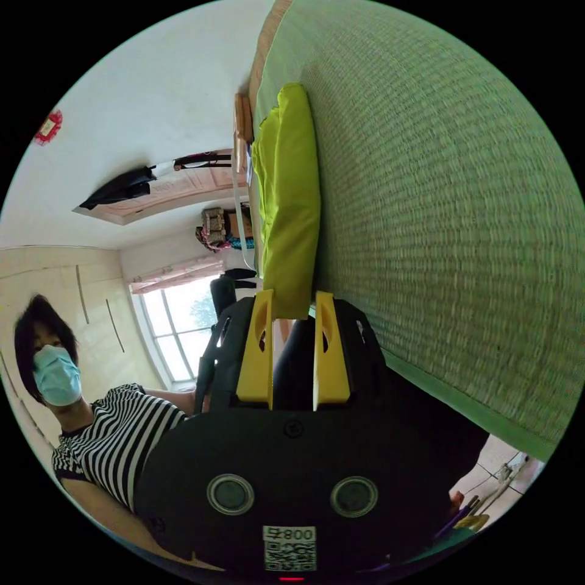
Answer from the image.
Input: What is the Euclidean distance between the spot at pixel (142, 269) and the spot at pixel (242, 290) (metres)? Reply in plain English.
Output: They're about 1.82 metres apart.
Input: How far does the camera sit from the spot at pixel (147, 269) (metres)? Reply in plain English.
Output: 2.19 metres.
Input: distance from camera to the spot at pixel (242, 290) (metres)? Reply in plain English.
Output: Maybe 2.81 metres.
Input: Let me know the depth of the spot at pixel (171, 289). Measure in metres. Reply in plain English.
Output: I'd estimate 2.57 metres.
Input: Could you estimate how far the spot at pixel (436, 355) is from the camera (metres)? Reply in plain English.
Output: About 0.08 metres.
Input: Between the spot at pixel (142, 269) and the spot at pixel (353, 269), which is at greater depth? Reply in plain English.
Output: I'd go with the spot at pixel (142, 269).
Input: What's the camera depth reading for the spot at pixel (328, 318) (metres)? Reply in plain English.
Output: The depth is 0.10 metres.
